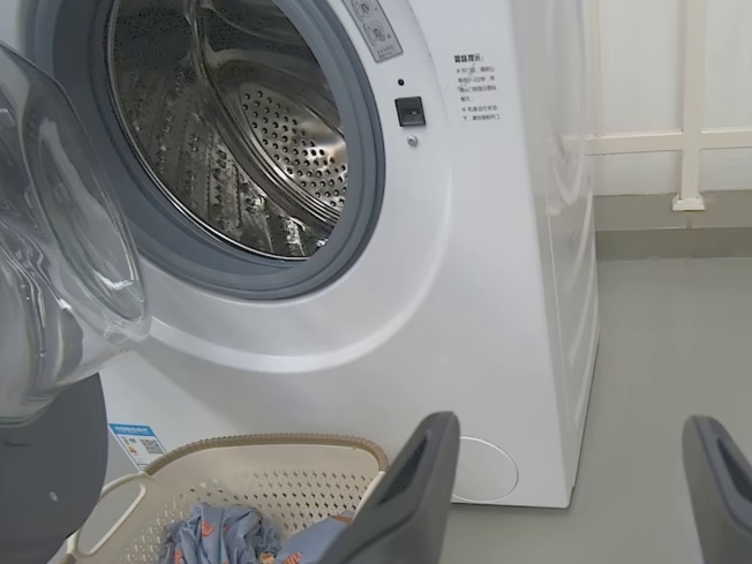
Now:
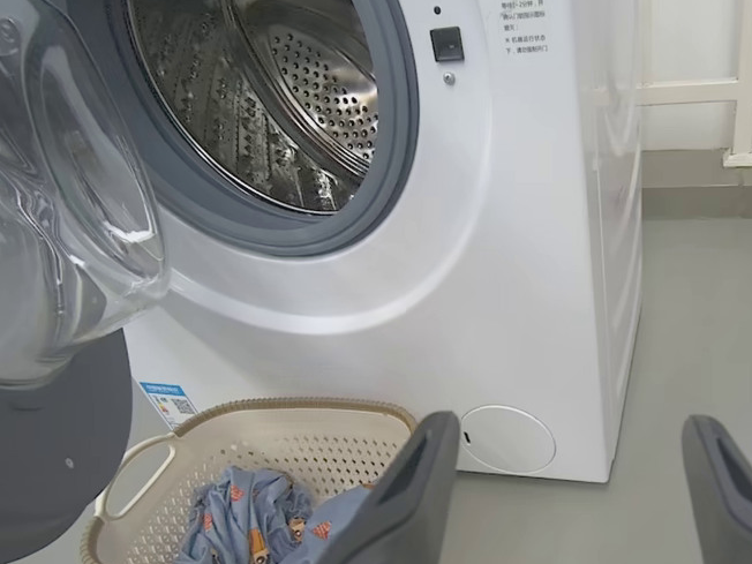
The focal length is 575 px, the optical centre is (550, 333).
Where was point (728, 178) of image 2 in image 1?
[677, 220]
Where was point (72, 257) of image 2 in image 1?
[60, 301]
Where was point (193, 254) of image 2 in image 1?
[167, 298]
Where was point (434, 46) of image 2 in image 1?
[398, 113]
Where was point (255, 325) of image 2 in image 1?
[226, 366]
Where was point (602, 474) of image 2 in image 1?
[564, 500]
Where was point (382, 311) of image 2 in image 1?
[350, 350]
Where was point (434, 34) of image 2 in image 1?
[398, 102]
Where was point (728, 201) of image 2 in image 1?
[679, 241]
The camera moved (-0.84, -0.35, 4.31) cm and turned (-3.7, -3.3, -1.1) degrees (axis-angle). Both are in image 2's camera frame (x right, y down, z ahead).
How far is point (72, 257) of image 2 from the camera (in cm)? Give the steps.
In image 1: (60, 301)
Lens distortion: too large to triangulate
Estimated depth ≈ 32.0 cm
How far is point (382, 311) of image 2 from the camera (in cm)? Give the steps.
In image 1: (350, 350)
Lens distortion: small
Corrected for the turn = (350, 350) rotated by (3.7, 3.3, 1.1) degrees = (386, 309)
Parallax in x = 386 − 382 = 4 px, too small to triangulate
Estimated depth ≈ 54.6 cm
